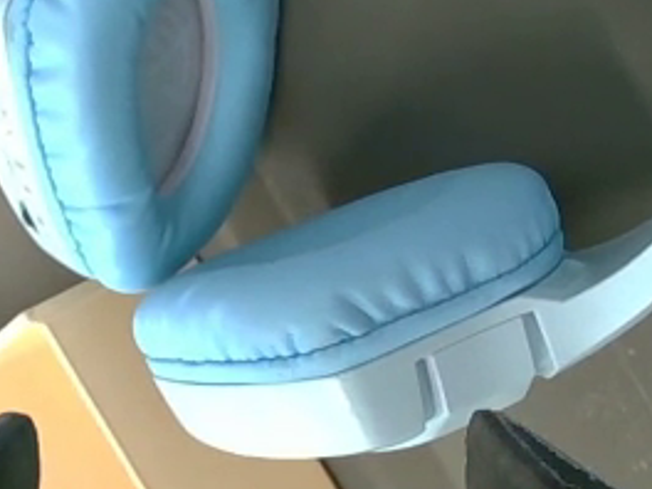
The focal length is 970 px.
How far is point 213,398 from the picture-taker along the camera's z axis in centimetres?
23.1

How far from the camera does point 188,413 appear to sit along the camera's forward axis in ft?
0.82

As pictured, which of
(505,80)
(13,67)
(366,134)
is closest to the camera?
(13,67)

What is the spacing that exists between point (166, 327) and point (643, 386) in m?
0.13

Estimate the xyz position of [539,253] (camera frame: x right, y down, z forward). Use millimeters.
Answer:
(46, 2, 210)

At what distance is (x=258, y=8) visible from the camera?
0.27 m

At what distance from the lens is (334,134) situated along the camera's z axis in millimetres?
294

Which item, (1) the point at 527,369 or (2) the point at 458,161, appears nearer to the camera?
(1) the point at 527,369

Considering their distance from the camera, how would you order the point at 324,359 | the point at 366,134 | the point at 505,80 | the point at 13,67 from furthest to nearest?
1. the point at 366,134
2. the point at 505,80
3. the point at 13,67
4. the point at 324,359

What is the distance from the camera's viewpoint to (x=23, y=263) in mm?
422

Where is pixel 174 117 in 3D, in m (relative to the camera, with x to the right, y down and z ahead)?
(-0.044, -0.037, 0.282)

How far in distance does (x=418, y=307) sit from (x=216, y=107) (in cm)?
11.3

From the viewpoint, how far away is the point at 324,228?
264 mm

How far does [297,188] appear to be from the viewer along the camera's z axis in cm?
31.1

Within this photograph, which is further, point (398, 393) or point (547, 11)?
point (547, 11)

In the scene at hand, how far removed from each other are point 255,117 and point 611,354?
4.81 inches

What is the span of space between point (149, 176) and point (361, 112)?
0.228 ft

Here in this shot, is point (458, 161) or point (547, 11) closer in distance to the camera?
point (547, 11)

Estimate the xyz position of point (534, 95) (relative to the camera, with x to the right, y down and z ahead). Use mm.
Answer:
(53, -38, 252)

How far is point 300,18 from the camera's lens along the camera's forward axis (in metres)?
0.29

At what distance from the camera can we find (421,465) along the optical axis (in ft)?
1.06

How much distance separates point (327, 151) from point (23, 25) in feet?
0.35
